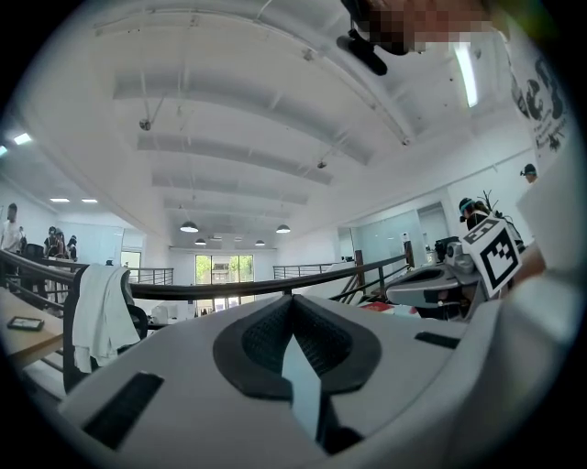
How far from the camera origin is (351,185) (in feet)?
12.995

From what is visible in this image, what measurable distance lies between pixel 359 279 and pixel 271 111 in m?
4.506

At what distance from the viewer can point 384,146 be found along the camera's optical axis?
283.5cm

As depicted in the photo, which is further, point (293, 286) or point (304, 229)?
point (304, 229)

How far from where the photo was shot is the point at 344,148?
297.8cm

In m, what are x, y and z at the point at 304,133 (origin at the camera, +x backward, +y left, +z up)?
(-2.411, -0.268, 1.913)

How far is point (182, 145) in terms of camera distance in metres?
2.323

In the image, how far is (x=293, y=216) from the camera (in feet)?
20.184

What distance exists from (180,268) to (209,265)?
1292mm

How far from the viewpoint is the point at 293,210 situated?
6112 mm

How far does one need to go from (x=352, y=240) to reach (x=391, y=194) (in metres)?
2.698

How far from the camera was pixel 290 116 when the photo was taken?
2217 millimetres

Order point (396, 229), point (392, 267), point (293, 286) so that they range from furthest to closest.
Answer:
point (396, 229)
point (392, 267)
point (293, 286)

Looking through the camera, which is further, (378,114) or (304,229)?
(304,229)

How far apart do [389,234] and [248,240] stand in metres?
6.039

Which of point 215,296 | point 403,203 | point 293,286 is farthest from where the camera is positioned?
point 403,203

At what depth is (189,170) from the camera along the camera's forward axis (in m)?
3.093

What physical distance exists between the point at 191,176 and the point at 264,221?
3.710 meters

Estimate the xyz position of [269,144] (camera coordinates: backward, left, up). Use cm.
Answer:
(-290.8, 52.0, 199.5)

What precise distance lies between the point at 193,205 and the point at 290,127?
413.9 centimetres

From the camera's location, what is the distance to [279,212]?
597.2 centimetres

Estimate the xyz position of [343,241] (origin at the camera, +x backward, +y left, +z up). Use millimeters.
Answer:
(-5285, -2070, -480)

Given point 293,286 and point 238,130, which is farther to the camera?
point 238,130
